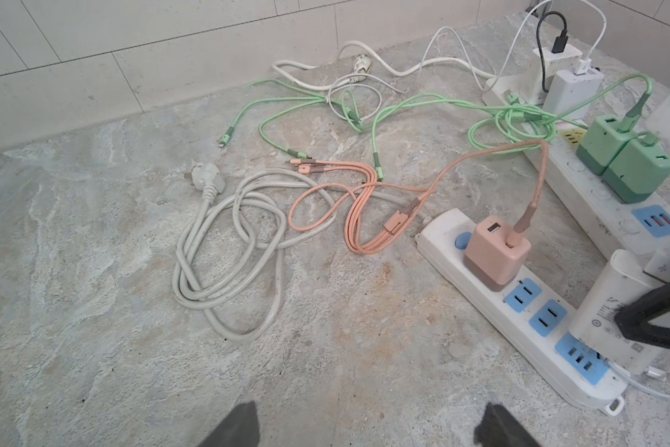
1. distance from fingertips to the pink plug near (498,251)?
7.8 inches
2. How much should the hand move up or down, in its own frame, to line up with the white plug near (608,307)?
down: 2.4 inches
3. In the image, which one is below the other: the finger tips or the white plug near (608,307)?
the finger tips
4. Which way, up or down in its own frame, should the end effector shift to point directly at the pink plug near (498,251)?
down
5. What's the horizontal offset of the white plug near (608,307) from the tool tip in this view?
right: 6.2 inches
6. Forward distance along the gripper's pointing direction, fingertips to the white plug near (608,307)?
4.5 inches
